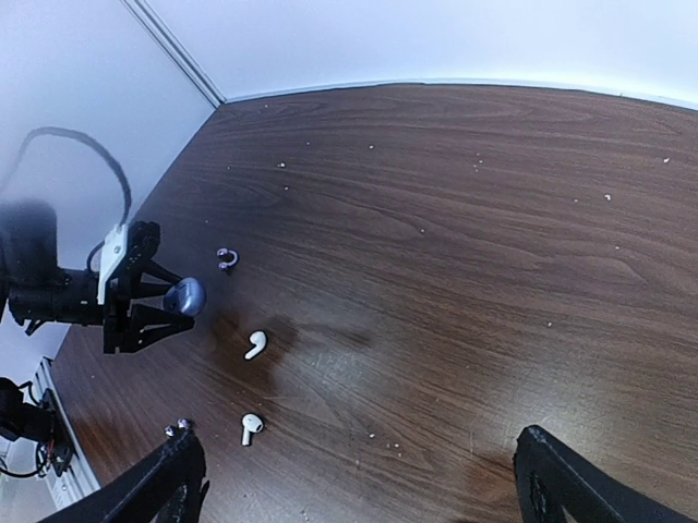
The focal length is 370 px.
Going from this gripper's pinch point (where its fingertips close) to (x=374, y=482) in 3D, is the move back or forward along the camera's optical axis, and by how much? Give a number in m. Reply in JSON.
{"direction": "forward", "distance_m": 0.155}

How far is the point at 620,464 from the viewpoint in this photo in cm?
17.8

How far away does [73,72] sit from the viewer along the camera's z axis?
52.3 centimetres

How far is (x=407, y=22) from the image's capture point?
0.423 m

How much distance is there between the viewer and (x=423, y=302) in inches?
12.24

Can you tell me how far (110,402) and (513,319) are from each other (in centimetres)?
51.5

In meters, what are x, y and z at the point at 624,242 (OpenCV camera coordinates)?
(0.227, -0.014, 0.253)

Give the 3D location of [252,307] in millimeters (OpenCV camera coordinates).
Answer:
(-111, 53, 392)

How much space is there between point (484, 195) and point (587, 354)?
178 mm

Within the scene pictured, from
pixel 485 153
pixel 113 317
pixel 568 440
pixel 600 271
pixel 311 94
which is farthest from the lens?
pixel 311 94

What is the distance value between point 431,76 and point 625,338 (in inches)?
16.72

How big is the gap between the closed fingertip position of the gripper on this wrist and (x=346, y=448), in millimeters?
203

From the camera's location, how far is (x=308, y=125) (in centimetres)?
53.9

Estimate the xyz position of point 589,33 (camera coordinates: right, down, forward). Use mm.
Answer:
(266, -256, 305)

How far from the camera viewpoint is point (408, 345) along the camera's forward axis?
296 mm

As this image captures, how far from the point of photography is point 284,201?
0.464 m

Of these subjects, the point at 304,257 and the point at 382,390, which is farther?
the point at 304,257

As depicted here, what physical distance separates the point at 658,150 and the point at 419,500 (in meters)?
0.388

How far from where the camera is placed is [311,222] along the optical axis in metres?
0.421

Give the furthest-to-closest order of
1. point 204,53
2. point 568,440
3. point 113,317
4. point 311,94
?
point 204,53 → point 311,94 → point 113,317 → point 568,440

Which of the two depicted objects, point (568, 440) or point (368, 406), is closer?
point (568, 440)

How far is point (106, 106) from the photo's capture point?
60.3cm

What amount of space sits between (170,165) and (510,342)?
78.6 centimetres

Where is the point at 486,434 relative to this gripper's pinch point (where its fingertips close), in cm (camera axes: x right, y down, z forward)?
(9.3, 7.1, 14.1)

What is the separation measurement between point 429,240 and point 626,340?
19.6cm

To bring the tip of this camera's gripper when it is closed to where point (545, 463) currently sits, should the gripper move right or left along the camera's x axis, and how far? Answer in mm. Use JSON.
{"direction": "right", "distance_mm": 47}

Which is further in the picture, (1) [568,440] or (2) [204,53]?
(2) [204,53]
